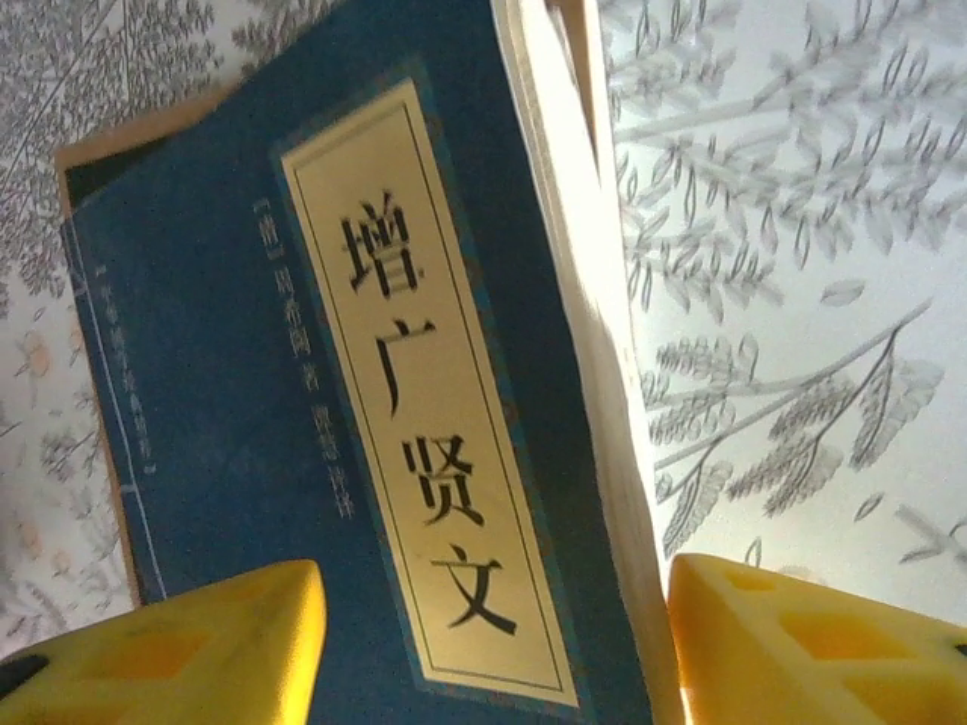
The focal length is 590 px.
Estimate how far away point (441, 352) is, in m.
0.083
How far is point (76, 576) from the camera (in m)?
0.200
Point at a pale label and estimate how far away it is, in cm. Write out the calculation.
Position in the image: (416, 393)
Edge pixels: (347, 118), (504, 692)
Size in the image = √((504 - 347)² + (692 - 118)²) = 595 px
Real size ≈ 9.0 cm
Distance from the camera = focal length · real size / size in the image = 590 · 9.0 / 595 = 8.9 cm
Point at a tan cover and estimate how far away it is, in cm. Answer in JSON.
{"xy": [139, 124], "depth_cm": 13.9}
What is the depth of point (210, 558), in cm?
12.8
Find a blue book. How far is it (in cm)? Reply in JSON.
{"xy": [212, 378], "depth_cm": 11.6}
